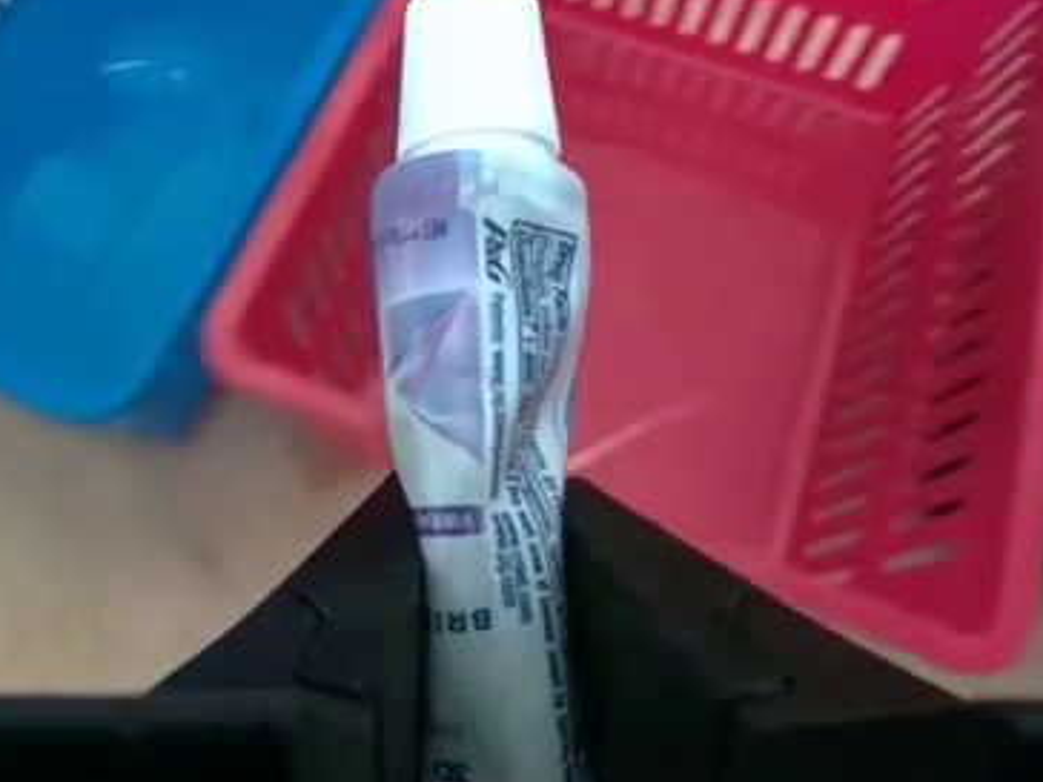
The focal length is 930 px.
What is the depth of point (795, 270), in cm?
20.2
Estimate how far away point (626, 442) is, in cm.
18.5
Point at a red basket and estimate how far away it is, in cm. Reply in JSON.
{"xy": [815, 173], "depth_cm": 21.2}
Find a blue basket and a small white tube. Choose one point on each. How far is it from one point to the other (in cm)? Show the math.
Blue basket: pixel (10, 116), depth ~ 21.7 cm
Small white tube: pixel (477, 259), depth ~ 8.5 cm
Gap in the image plane ~ 10.7 cm
Depth gap = 21.7 - 8.5 = 13.2 cm
Distance = sqrt(gap in the image plane**2 + depth gap**2) = sqrt(10.7**2 + 13.2**2) = 17.0 cm
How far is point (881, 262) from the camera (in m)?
0.194
